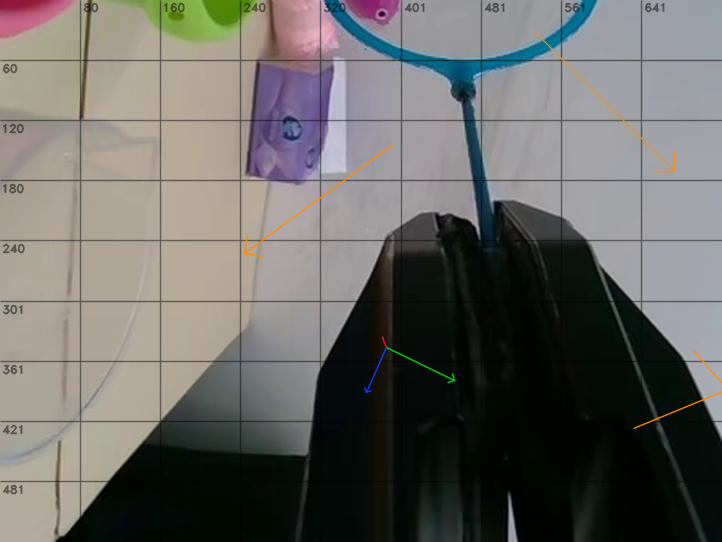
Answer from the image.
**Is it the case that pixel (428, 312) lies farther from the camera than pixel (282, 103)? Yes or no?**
no

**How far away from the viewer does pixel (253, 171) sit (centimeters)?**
66.9cm

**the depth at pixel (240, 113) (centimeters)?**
59.7cm

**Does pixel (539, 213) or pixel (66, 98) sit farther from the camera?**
pixel (66, 98)

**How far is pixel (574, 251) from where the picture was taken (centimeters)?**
7.1cm

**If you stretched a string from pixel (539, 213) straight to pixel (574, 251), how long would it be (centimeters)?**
1.2cm

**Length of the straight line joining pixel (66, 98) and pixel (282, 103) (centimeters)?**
31.9cm

